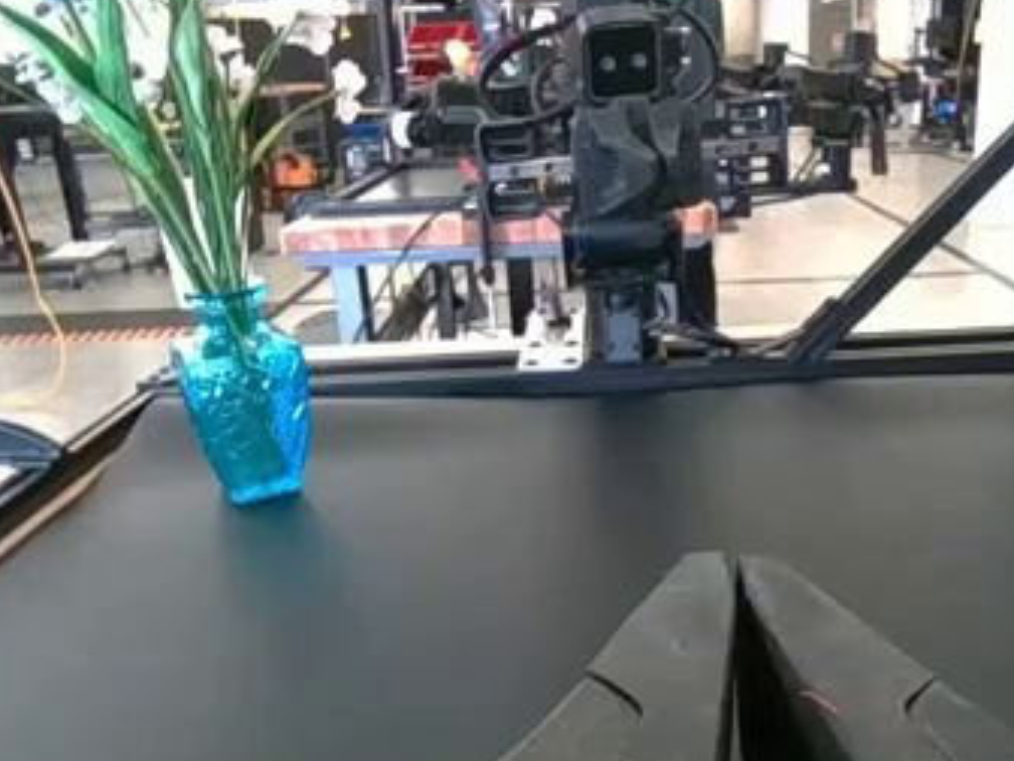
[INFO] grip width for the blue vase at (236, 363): 2.6 inches
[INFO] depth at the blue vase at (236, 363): 22.3 inches
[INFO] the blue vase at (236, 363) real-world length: 4.9 inches
